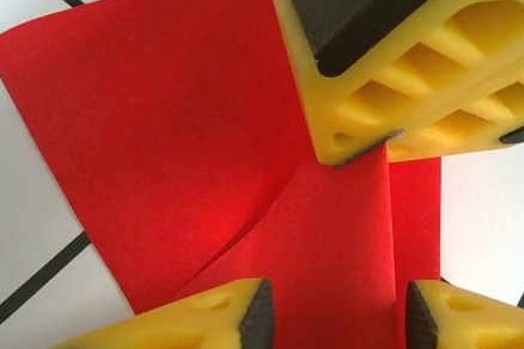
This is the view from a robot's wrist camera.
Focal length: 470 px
**How far away along the pointing direction is the red sheet at x=156, y=97 from the gripper fingertips?
A. 6.4 cm B. 22.6 cm C. 14.8 cm D. 9.7 cm**
A

**How much should the hand move in the plane normal to the approach direction to point right at the red sheet at x=156, y=97?
A. 5.5 cm right, then 1.7 cm up B. 5.5 cm left, then 1.7 cm up**
B

